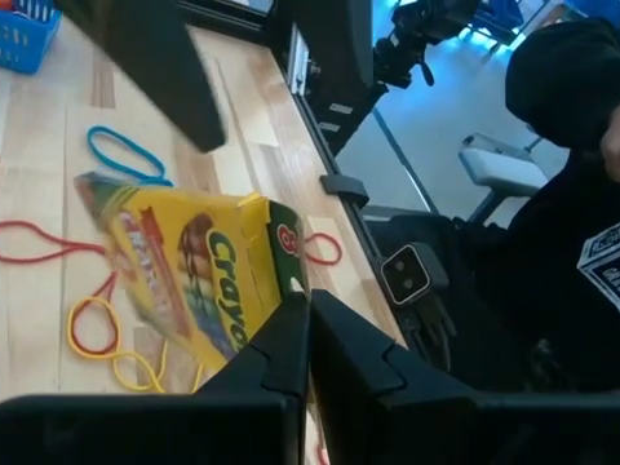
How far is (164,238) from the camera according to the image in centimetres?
13.2

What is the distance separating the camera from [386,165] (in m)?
2.353

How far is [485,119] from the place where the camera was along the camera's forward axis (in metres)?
3.529

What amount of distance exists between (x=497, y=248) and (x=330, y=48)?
2.671ft

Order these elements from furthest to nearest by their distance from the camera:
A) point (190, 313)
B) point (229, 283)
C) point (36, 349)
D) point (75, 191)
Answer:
point (75, 191), point (36, 349), point (190, 313), point (229, 283)

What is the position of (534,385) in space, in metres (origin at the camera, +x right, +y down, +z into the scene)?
(0.351, 0.242, 0.687)

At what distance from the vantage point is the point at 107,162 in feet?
1.113

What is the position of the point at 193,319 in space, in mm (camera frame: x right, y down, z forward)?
(-41, 30, 142)

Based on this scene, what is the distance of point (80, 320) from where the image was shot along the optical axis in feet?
0.825

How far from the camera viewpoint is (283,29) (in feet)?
1.966

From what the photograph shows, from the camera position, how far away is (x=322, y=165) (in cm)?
49.3

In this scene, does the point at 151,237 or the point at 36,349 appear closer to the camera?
the point at 151,237

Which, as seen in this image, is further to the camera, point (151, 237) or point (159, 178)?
point (159, 178)

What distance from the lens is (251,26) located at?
1.975ft

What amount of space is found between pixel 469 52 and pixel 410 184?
9.389 feet

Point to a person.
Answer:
(606, 155)

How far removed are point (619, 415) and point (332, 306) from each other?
0.200ft

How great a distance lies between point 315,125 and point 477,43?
4.800 meters
